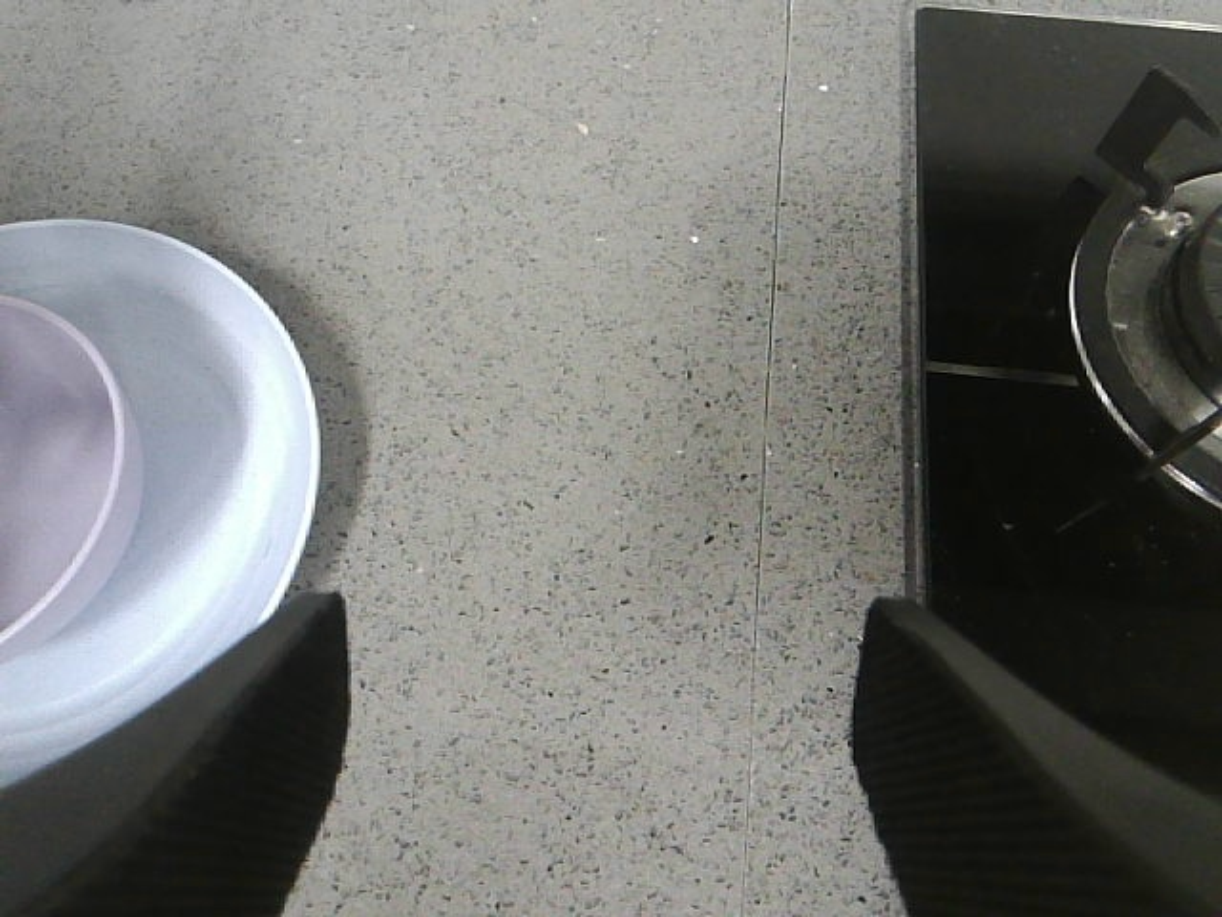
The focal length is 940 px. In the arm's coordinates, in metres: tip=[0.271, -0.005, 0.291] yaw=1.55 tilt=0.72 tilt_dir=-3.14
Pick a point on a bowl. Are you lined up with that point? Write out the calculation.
Bowl: at (69, 444)
Where the gripper would land if it went straight down: (610, 738)
Offset right in the picture ~ -0.202 m
Offset up in the picture ~ 0.103 m
Picture right, in the arm's axes = (cos(yaw), sin(yaw)) = (cos(1.55), sin(1.55)) = (0.021, 1.000)
Picture up, in the arm's axes = (-sin(yaw), cos(yaw)) = (-1.000, 0.021)
Move = offset right * picture right + offset up * picture up = -0.202 * (0.021, 1.000) + 0.103 * (-1.000, 0.021) = (-0.107, -0.200) m
New position = tip + move = (0.271, -0.005) + (-0.107, -0.200) = (0.164, -0.205) m
Length of the move = sqrt((-0.107)**2 + (-0.200)**2) = 0.227 m
Lined up (within 0.02 m)? 0.227 >= 0.02, so no
